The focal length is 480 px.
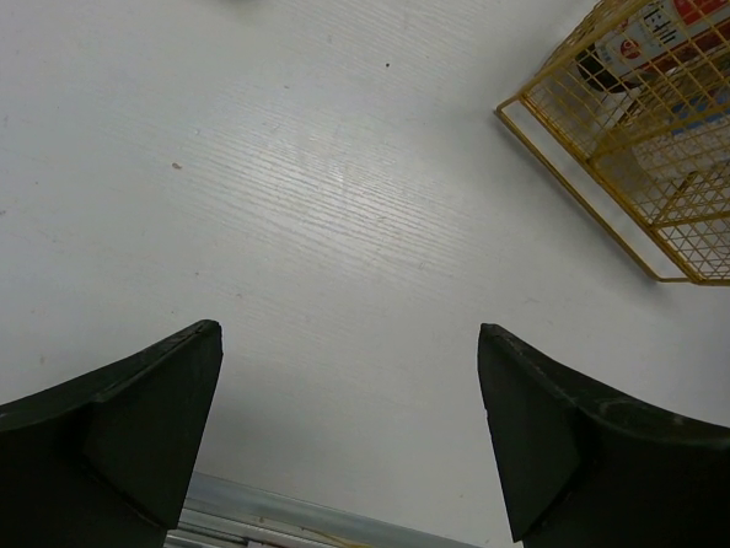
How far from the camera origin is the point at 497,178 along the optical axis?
1.320 feet

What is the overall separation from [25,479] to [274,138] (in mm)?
329

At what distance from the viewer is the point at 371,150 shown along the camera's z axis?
381 millimetres

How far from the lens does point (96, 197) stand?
34.1 cm

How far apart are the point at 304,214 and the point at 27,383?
0.228 metres

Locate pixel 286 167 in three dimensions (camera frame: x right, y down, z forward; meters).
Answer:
(-0.059, -0.081, 0.368)

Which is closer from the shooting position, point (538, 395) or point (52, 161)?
point (538, 395)

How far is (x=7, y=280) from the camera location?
330mm

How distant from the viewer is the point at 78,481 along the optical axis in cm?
7.8

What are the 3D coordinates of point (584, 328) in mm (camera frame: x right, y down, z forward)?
(191, 48, 418)

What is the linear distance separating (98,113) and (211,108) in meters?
0.078

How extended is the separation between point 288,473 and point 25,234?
0.839 ft

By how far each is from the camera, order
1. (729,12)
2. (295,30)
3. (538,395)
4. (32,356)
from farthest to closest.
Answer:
1. (295,30)
2. (32,356)
3. (729,12)
4. (538,395)

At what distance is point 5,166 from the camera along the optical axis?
0.330 m

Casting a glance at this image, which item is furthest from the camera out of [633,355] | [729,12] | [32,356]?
[633,355]

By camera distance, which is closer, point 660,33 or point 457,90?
point 660,33

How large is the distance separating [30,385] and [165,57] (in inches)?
9.94

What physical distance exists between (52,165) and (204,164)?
0.339ft

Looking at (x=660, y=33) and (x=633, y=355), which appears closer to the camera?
(x=660, y=33)

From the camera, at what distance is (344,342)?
376 mm

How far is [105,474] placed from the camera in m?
0.085

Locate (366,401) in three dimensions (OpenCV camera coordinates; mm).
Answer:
(2, 100, 379)

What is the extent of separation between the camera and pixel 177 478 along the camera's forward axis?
0.385ft
